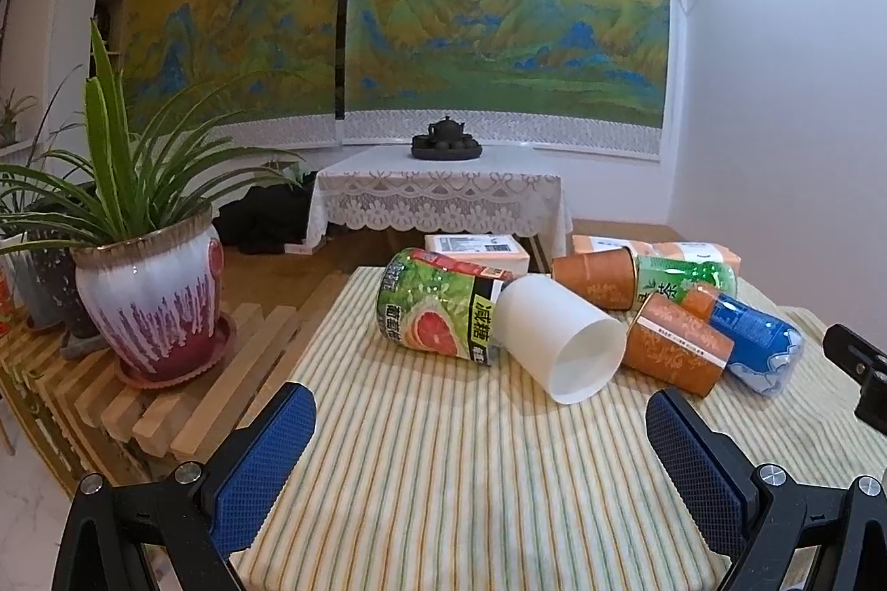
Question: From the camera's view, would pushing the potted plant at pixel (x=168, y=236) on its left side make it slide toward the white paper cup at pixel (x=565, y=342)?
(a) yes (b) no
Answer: a

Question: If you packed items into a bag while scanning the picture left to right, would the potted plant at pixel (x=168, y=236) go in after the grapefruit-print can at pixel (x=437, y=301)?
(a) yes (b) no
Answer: b

